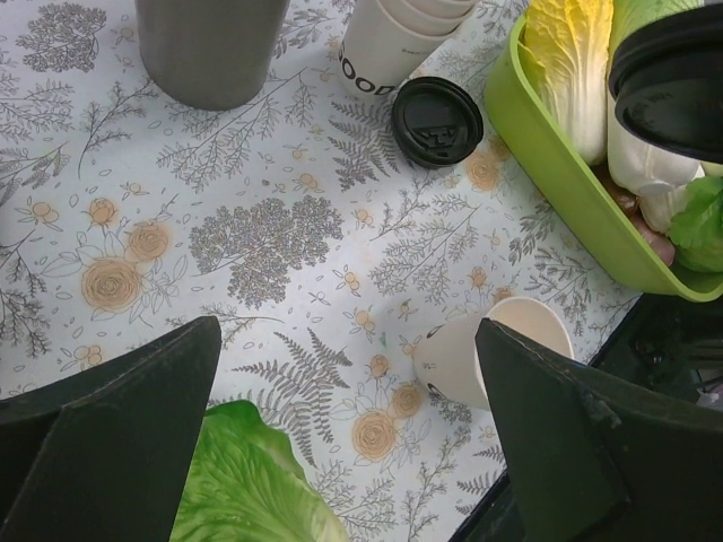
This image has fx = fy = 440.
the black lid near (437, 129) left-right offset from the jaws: Right: 8.3 cm.
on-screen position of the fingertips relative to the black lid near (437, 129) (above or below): Below.
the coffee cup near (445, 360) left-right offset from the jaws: Right: 7.1 cm.
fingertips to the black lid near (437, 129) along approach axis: 30.7 cm.
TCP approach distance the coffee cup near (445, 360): 8.2 cm.
